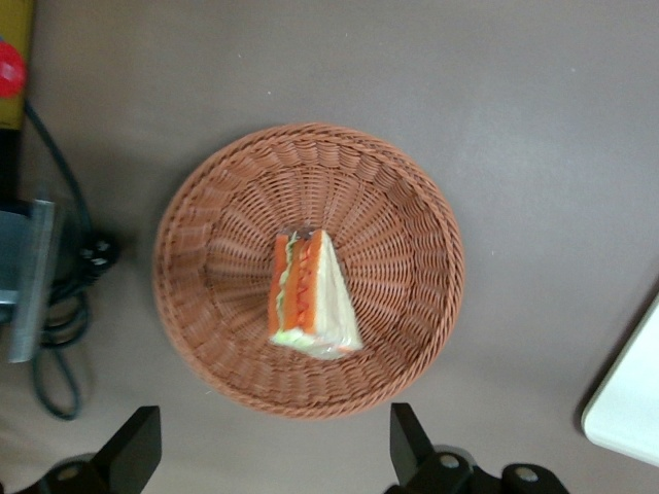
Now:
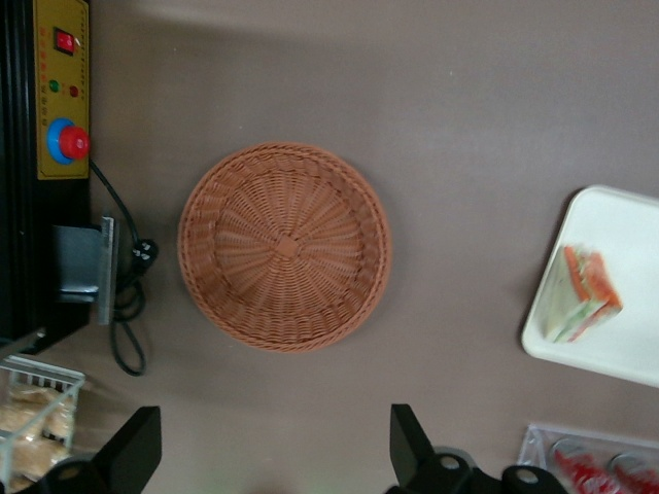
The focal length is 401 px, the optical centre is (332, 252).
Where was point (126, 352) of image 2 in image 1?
[54, 388]
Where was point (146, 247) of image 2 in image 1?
[103, 247]
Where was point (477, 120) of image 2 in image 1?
[590, 140]
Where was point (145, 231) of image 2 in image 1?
[104, 221]
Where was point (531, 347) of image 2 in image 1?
[590, 429]
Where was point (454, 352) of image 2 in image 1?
[497, 426]
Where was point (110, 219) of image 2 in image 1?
[49, 204]
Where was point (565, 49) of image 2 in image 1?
out of view
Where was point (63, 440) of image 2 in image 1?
out of view
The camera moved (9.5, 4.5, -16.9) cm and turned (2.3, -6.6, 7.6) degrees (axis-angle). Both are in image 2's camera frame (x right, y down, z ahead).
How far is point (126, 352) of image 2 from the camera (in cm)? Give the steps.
In image 1: (54, 388)
Lens distortion: small
Corrected for the turn = (54, 388) rotated by (-2.3, 6.6, -7.6) degrees = (134, 427)
Disparity in y = 427 - 352 = 75 px
Pixels from centre = 427 - 252 = 175 px
Depth = (focal length * move down - pixels from centre * move ahead) / disparity = (401 * 4.5 - 175 * (-16.9)) / 75 = (1804.5 - (-2957.5)) / 75 = 4762 / 75 = 63.5 cm
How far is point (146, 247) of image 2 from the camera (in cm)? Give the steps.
In image 1: (103, 247)
Lens distortion: small
Corrected for the turn = (103, 247) rotated by (-2.3, 6.6, -7.6) degrees = (163, 289)
Disparity in y = 289 - 247 = 42 px
Pixels from centre = 289 - 252 = 37 px
Depth = (focal length * move down - pixels from centre * move ahead) / disparity = (401 * 4.5 - 37 * (-16.9)) / 42 = (1804.5 - (-625.3)) / 42 = 2429.8 / 42 = 57.9 cm
